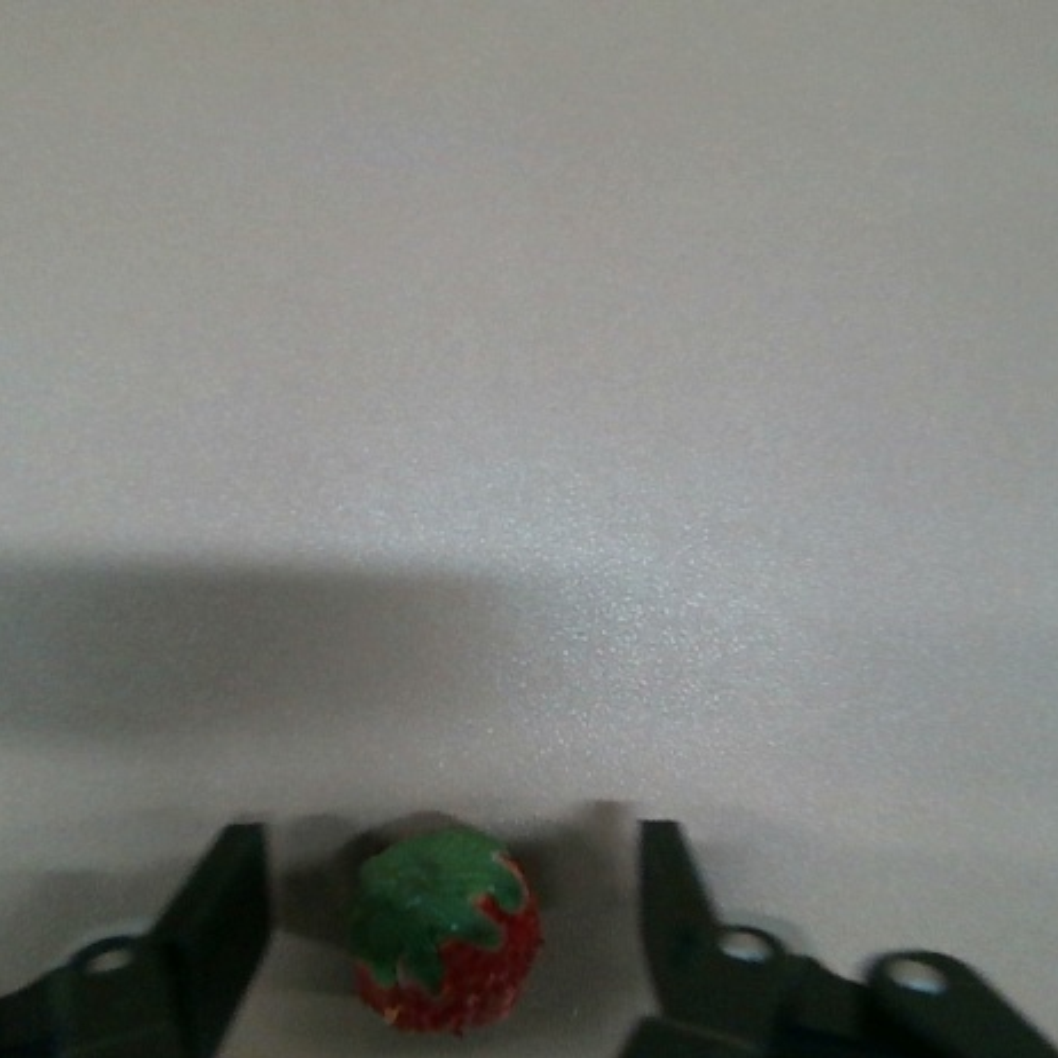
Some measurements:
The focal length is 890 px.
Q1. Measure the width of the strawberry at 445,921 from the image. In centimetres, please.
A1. 3.0 cm

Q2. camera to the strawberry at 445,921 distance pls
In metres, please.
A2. 0.136 m

